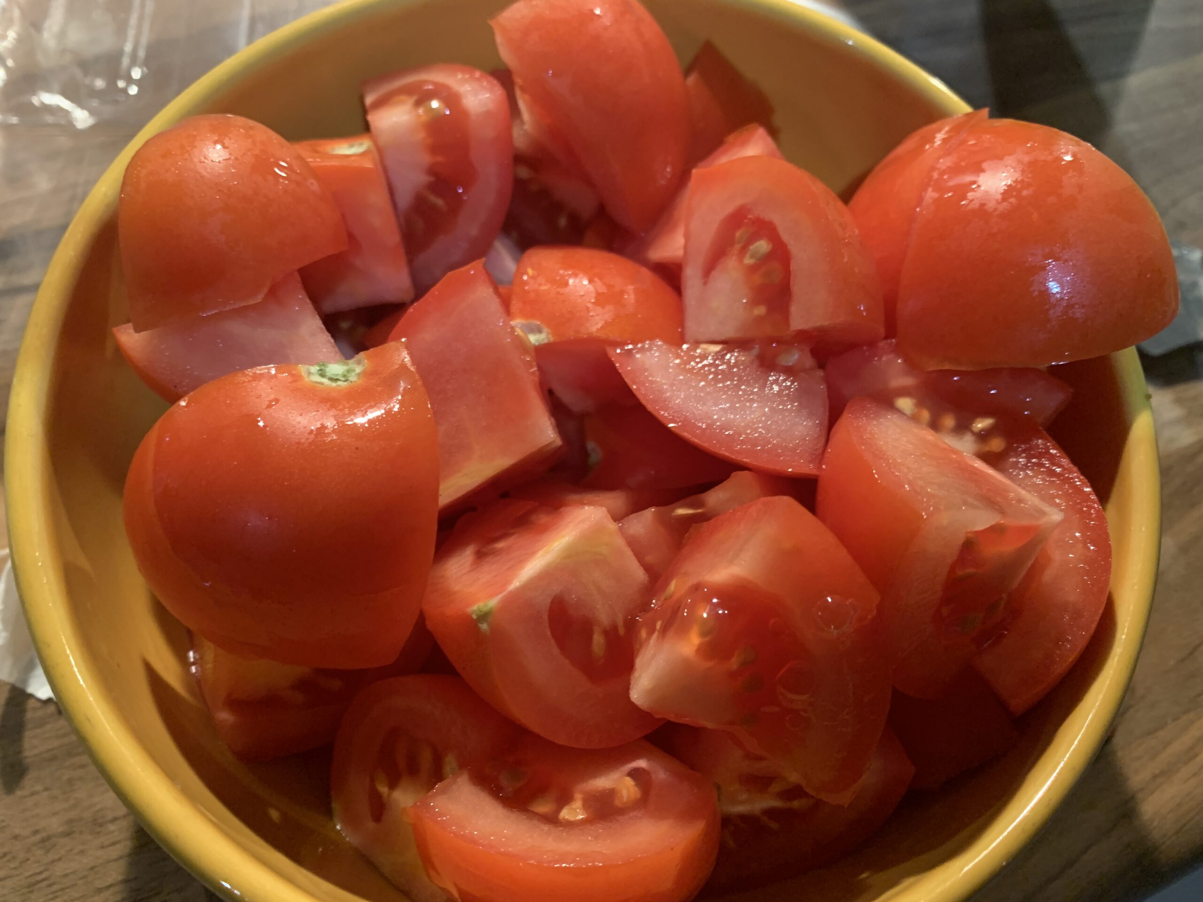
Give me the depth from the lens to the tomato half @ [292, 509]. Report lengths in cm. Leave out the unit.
17.4
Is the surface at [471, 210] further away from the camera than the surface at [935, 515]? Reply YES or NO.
YES
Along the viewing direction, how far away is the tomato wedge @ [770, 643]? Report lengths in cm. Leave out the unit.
18.4
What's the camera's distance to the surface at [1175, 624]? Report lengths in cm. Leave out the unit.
24.9
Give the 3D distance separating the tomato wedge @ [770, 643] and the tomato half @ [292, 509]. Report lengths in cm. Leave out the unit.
7.5
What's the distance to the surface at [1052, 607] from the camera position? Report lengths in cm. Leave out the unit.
19.6
